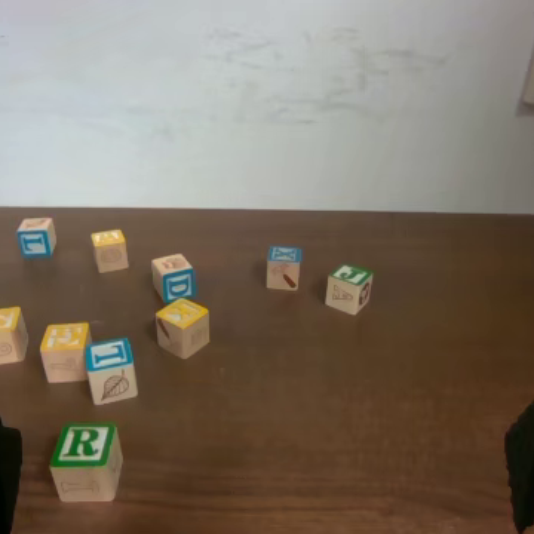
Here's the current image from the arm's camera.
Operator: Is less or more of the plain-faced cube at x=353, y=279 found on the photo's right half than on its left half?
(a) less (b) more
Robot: (b)
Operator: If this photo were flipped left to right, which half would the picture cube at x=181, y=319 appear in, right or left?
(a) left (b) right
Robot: (b)
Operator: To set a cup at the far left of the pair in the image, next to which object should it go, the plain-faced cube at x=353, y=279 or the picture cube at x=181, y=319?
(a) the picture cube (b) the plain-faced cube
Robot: (a)
